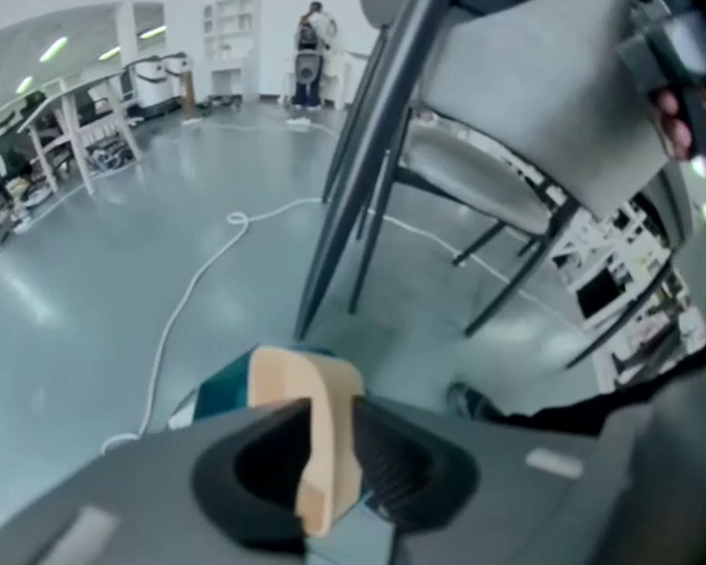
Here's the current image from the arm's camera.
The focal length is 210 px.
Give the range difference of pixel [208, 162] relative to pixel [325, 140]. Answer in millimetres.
-487 mm
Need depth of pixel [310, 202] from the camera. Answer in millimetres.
905 mm
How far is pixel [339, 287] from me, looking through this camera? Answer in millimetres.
659 mm
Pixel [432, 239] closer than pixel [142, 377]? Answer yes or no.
no
